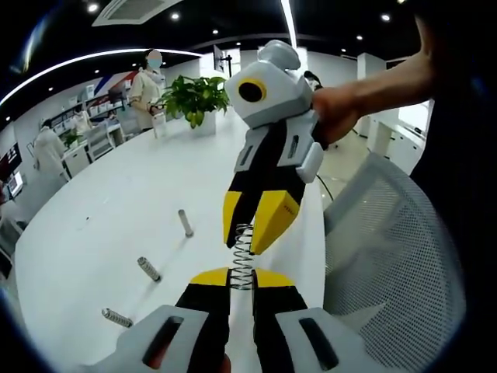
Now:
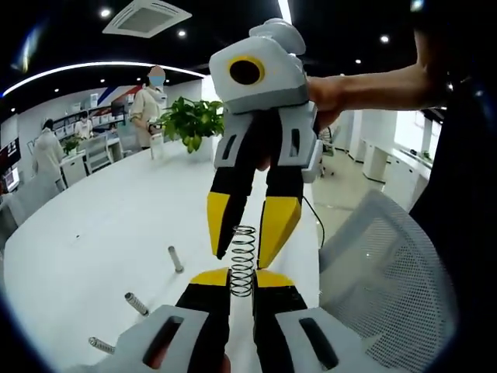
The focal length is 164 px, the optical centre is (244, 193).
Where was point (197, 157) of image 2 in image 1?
[201, 131]
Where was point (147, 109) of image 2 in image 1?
[146, 91]
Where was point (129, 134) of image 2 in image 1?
[129, 118]
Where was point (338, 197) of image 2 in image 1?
[342, 170]
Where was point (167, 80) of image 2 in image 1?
[164, 62]
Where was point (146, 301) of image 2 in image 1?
[158, 266]
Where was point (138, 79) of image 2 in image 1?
[134, 65]
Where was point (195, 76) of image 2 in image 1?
[192, 56]
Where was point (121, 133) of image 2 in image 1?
[121, 118]
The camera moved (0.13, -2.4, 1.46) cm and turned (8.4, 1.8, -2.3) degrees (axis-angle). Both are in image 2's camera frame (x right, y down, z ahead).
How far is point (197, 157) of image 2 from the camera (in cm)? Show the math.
Match in image 1: (201, 131)
Lens distortion: too large to triangulate
Estimated depth ~ 76.9 cm
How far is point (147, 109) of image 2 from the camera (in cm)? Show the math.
Match in image 1: (146, 91)
Lens distortion: too large to triangulate
Estimated depth ~ 113.4 cm
